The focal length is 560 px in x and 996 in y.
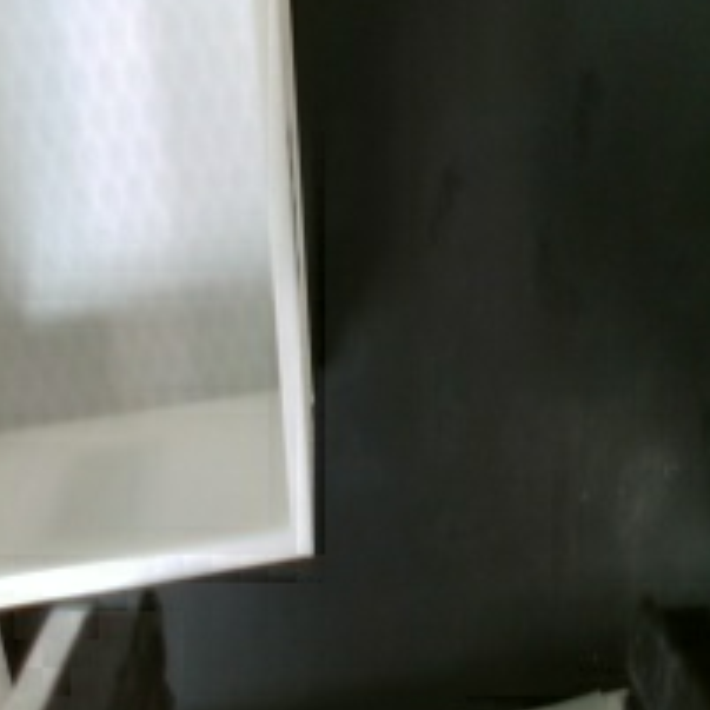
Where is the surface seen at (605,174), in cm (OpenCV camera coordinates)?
(7.1, -2.9, 15.7)

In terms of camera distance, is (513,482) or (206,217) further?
(513,482)

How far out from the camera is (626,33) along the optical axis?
148 millimetres

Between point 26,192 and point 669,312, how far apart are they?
0.183 meters

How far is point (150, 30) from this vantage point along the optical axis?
5.46 inches

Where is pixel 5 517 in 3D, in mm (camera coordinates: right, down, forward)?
(-86, 23, 139)

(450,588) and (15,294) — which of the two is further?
(450,588)

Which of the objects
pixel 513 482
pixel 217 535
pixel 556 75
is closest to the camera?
pixel 217 535

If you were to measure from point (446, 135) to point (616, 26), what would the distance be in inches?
1.84

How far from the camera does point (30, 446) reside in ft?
0.515

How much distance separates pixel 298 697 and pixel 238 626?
2.7 centimetres

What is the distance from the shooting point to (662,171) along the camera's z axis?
158 mm

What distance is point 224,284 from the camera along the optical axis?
0.511 feet

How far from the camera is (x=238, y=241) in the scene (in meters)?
0.153

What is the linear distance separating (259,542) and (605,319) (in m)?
0.110

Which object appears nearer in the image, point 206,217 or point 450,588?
point 206,217

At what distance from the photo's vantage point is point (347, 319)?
6.39 inches

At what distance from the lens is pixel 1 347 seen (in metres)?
0.156

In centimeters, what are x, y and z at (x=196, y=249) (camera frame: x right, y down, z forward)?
(-4.3, -1.6, 15.3)

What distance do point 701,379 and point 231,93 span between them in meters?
0.151

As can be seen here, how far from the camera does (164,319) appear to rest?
157 millimetres

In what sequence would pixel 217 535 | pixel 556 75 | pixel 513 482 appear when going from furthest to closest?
pixel 513 482
pixel 556 75
pixel 217 535

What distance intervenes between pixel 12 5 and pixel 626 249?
0.168 meters
